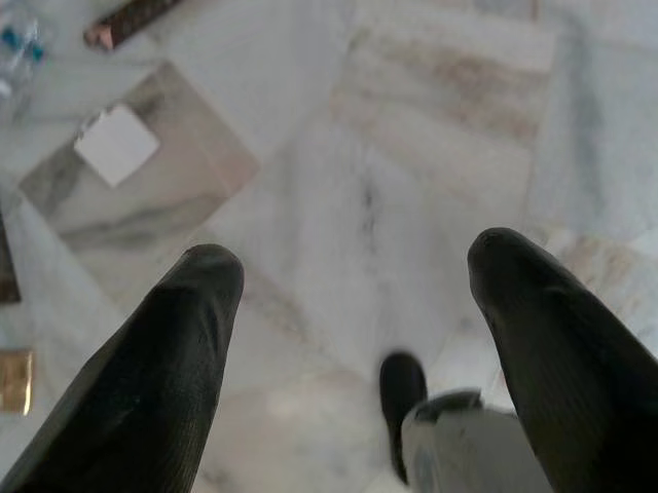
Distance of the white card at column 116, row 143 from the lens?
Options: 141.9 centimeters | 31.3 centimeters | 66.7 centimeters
66.7 centimeters
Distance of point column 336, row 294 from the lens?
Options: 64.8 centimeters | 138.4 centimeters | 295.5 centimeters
64.8 centimeters
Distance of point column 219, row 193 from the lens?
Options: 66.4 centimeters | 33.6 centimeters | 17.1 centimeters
66.4 centimeters
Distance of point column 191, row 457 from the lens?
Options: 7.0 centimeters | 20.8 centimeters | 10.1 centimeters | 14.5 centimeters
7.0 centimeters
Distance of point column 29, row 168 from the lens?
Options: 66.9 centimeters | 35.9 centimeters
66.9 centimeters
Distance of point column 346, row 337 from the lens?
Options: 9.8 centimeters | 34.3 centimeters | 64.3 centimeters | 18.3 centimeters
64.3 centimeters
